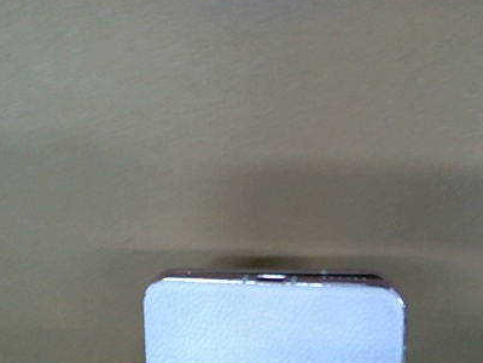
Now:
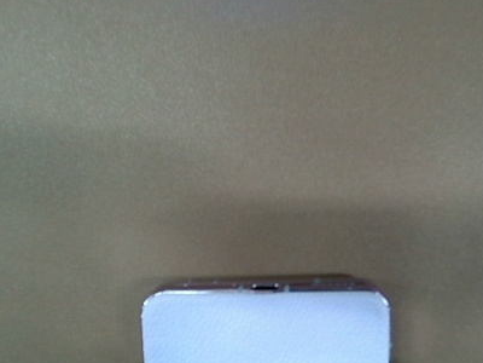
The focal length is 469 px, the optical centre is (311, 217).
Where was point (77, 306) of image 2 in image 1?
[386, 238]
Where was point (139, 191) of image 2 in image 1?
[435, 139]
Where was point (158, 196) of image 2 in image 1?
[450, 141]
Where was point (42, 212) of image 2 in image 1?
[357, 163]
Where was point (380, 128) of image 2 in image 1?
out of view
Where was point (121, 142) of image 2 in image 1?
[420, 99]
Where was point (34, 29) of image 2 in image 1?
[348, 11]
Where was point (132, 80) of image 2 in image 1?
[428, 46]
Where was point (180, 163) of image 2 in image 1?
[467, 113]
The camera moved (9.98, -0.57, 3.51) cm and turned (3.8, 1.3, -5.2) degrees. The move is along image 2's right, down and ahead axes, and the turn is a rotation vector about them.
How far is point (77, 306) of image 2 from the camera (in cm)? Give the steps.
In image 1: (386, 238)
Lens distortion: small
With the camera's turn undone = (386, 238) rotated by (-3.8, -1.3, 5.2) degrees = (372, 275)
Shift in x = 372 - 77 = 295 px
Pixels from centre = 372 - 311 = 61 px
Depth = (focal length * move right - pixels from centre * move ahead) / shift = (469 * 9.98 - 61 * 3.51) / 295 = (4680.62 - 214.11) / 295 = 4466.51 / 295 = 15.1 cm
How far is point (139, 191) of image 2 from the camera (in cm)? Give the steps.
In image 1: (435, 139)
Lens distortion: small
With the camera's turn undone = (435, 139) rotated by (-3.8, -1.3, 5.2) degrees = (428, 182)
Shift in x = 428 - 139 = 289 px
Pixels from centre = 428 - 311 = 117 px
Depth = (focal length * move right - pixels from centre * move ahead) / shift = (469 * 9.98 - 117 * 3.51) / 289 = (4680.62 - 410.67) / 289 = 4269.95 / 289 = 14.8 cm
